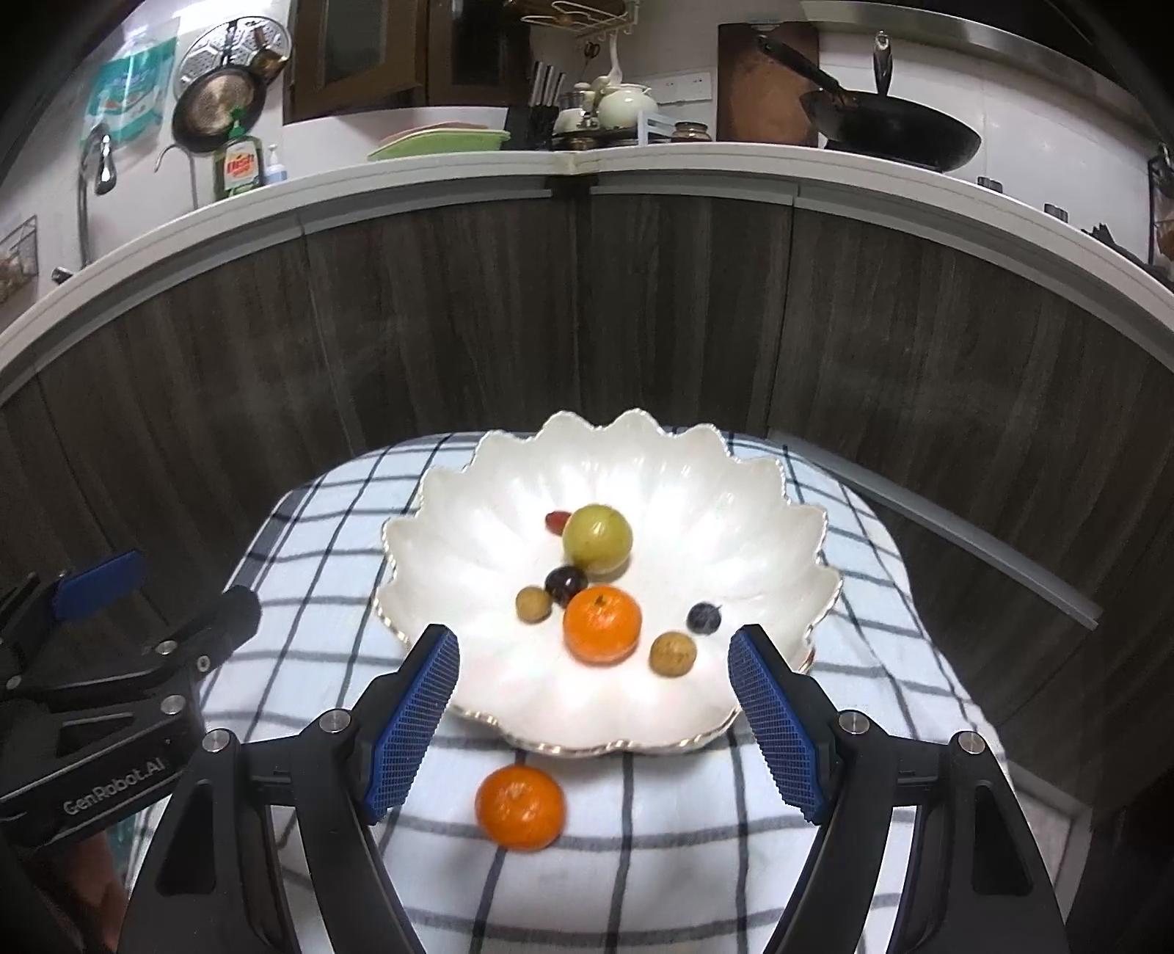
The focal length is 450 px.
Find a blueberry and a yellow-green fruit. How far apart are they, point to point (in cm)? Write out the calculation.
Blueberry: pixel (703, 621), depth ≈ 26.9 cm
Yellow-green fruit: pixel (596, 534), depth ≈ 29.3 cm
Gap in the image plane ≈ 8.5 cm
Depth gap = 29.3 - 26.9 = 2.4 cm
Straight-line distance = sqrt(gap in the image plane^2 + depth gap^2) = sqrt(8.5^2 + 2.4^2) = 8.8 cm
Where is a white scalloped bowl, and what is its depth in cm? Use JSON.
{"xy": [719, 534], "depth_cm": 33.4}
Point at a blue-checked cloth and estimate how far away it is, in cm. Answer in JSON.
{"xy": [674, 853], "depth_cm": 17.0}
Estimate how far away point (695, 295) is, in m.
0.573
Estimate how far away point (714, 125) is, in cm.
79.9
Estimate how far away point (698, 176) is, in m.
0.471
